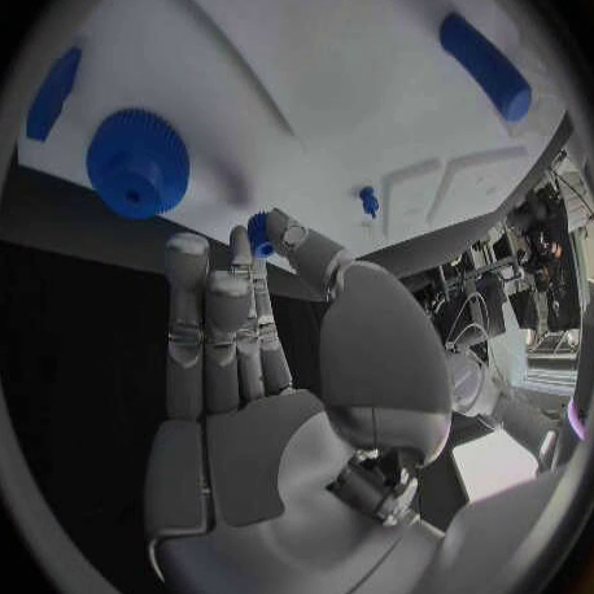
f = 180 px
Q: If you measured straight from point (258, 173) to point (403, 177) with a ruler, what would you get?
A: 11.4 cm
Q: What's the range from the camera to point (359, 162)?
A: 10.6 cm
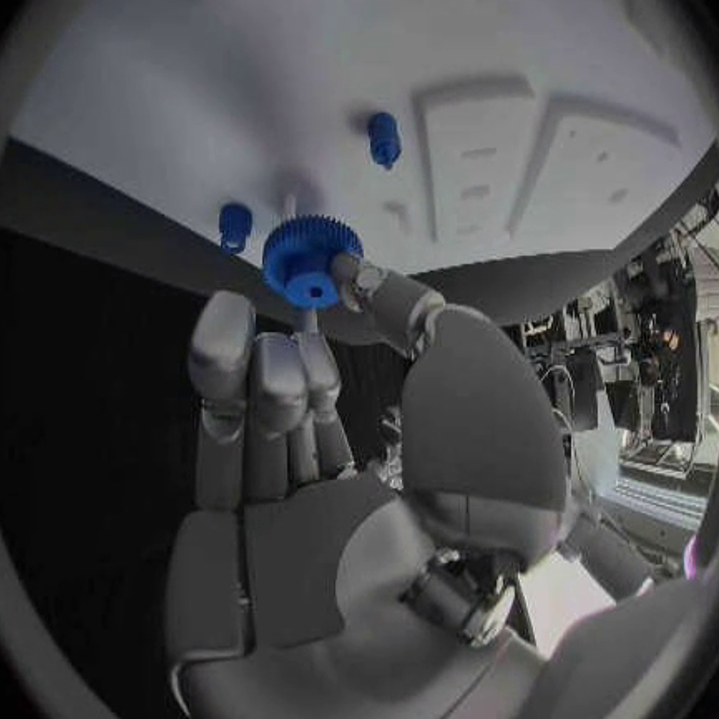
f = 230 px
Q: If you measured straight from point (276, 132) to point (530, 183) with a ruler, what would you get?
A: 14.5 cm
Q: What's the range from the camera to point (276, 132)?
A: 7.7 cm
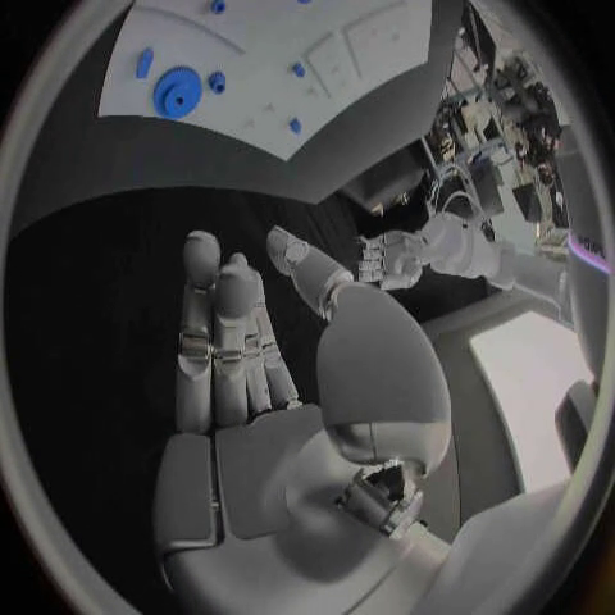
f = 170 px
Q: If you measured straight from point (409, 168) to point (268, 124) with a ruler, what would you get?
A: 140.5 cm
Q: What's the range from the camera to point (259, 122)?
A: 22.6 cm
